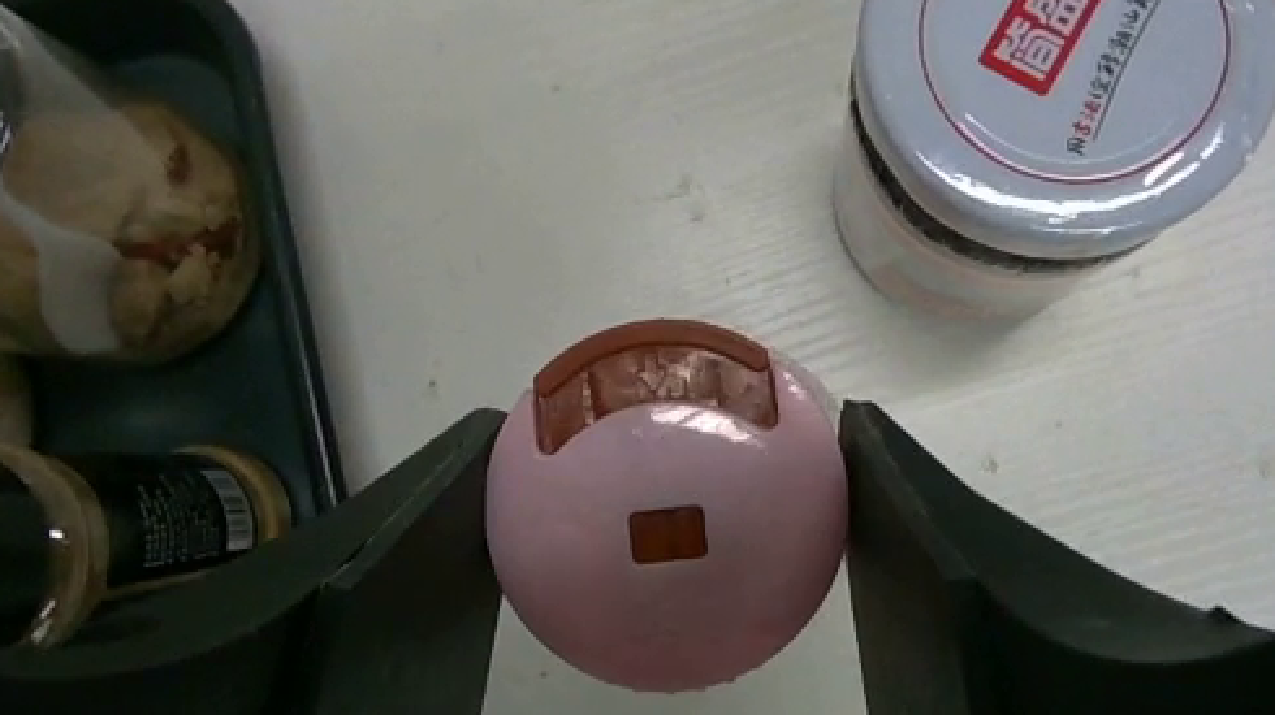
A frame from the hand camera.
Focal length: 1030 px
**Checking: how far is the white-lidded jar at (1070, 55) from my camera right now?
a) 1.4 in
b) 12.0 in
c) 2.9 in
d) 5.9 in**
d

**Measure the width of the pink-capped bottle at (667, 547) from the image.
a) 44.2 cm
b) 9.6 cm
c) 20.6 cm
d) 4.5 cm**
d

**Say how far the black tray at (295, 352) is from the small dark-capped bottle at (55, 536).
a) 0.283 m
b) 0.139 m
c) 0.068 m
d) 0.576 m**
c

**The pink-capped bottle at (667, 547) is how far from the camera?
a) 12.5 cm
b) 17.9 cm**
a

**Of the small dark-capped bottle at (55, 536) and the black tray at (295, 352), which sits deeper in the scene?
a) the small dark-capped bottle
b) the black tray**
b

